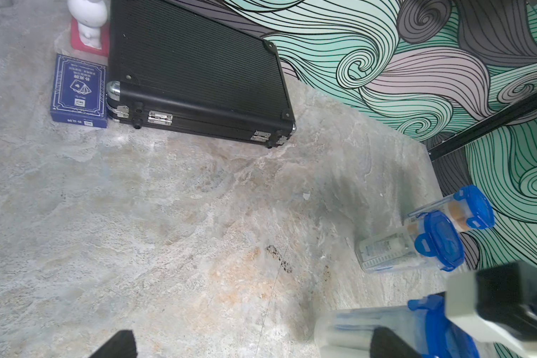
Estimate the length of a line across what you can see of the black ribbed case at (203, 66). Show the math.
Real size ≈ 28.8 cm
Edge pixels: (108, 52), (284, 78)
Size in the image = √((284 - 108)² + (78 - 52)²) = 178 px
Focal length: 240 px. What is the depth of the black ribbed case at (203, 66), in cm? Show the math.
Depth = focal length · real size / size in the image = 240 · 28.8 / 178 = 38.8 cm
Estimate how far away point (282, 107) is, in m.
0.422
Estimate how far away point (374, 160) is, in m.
0.617
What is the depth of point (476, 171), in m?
0.733
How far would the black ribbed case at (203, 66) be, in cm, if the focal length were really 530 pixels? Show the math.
Depth = focal length · real size / size in the image = 530 · 28.8 / 178 = 85.8 cm
